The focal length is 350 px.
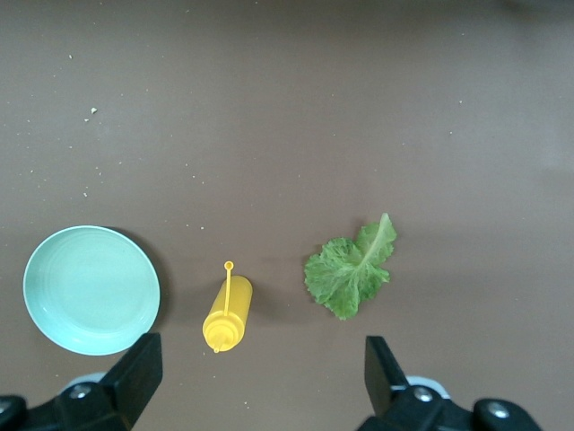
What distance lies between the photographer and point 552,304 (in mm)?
553

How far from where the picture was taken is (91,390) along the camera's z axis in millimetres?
107

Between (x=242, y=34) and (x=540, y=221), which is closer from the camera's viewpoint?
(x=242, y=34)

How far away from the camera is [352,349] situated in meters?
0.555

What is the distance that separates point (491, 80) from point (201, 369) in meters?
0.626

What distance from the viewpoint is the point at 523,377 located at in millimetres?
568

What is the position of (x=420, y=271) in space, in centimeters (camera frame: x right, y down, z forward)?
(20.4, 8.5, 54.0)

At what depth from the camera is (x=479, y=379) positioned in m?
0.567

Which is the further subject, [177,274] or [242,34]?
[177,274]

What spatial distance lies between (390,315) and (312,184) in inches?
9.53

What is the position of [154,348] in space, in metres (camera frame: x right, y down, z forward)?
(-0.056, 0.055, 0.144)

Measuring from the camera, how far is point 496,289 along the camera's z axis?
0.547 metres

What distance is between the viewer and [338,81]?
19.65 inches

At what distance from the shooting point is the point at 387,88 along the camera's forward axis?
19.77 inches

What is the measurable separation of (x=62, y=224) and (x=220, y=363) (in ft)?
1.055

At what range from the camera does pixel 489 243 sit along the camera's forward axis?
537mm

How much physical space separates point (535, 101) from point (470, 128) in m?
0.105

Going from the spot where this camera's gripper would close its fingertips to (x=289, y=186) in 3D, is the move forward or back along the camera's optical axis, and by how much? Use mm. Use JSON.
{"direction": "forward", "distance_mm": 353}

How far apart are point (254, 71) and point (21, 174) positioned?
37.4 cm

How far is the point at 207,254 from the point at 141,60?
294mm

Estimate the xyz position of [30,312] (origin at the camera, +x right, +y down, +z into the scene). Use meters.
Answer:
(-0.380, 0.140, 0.505)

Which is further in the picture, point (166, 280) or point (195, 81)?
point (166, 280)

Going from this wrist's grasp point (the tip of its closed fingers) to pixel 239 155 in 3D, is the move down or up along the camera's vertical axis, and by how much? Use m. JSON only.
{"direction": "up", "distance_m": 0.149}

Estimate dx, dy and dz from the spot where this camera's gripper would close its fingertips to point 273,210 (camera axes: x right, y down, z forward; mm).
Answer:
(-12, -69, 358)

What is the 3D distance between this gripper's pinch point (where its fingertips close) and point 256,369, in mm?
435
